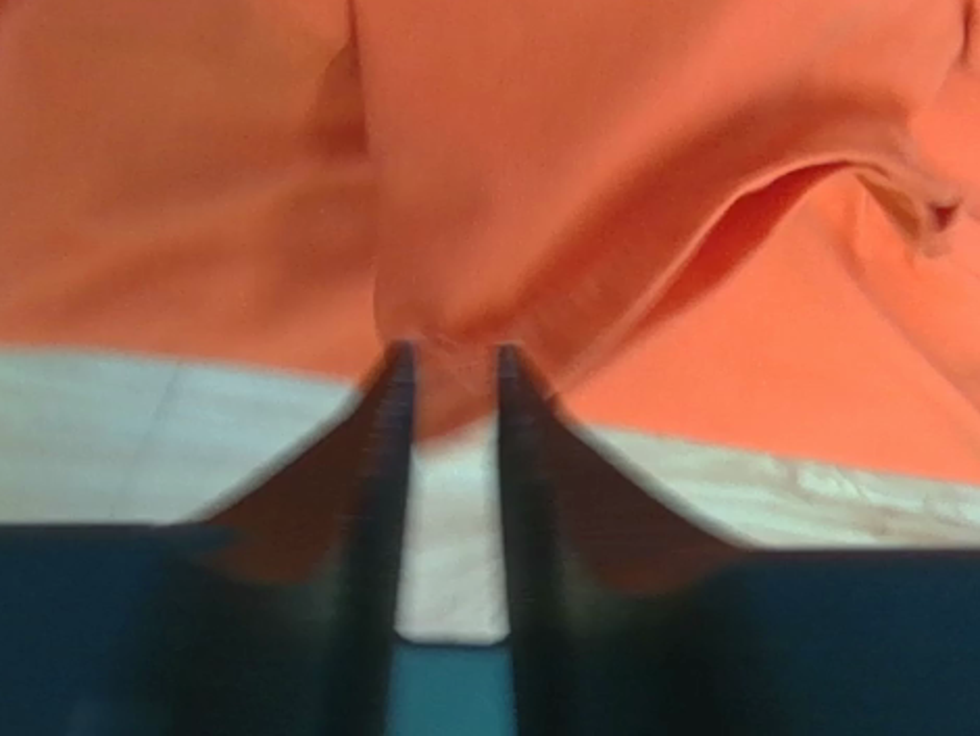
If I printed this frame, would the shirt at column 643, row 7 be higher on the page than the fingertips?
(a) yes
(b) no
(a)
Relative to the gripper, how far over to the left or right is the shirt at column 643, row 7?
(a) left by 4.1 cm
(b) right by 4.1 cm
(b)
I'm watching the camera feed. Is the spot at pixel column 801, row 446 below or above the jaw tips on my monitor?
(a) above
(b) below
(b)
